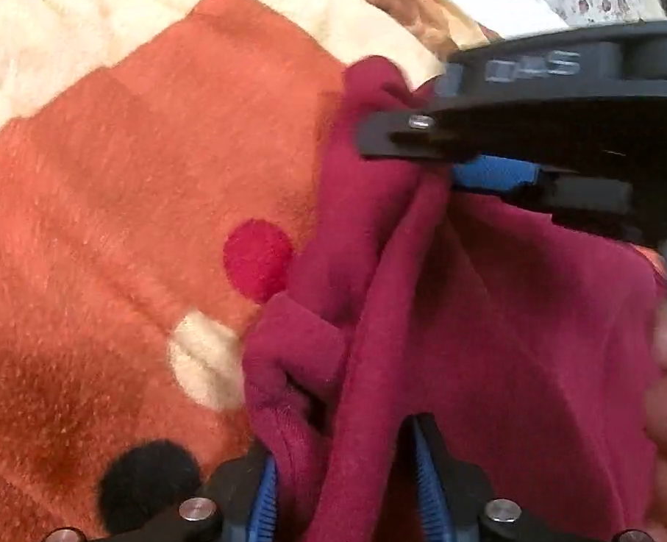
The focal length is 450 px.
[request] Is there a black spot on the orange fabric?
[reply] Yes, there is a black spot on the orange fabric.
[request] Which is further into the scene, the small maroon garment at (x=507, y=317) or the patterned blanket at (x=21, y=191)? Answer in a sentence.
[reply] The small maroon garment lies farther out.
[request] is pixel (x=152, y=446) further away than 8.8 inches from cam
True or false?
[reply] false
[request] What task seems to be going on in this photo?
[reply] Handling or folding cloth
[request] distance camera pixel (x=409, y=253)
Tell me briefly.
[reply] Depth: 5.5 inches.
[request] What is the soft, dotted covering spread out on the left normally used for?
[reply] It is normally used for keeping someone warm, such as in bed.
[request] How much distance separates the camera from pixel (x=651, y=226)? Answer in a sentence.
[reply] I'd say 4.0 inches.
